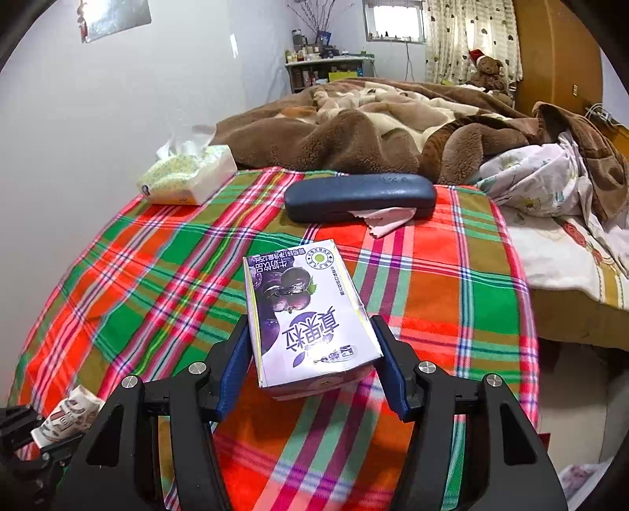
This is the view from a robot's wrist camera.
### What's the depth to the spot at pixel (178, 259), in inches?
8.6 in

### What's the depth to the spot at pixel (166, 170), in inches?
10.9 in

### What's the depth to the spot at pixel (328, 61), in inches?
60.4 in

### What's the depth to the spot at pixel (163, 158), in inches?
11.6 in

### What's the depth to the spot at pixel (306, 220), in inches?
8.6 in

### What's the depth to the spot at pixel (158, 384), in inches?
2.7 in

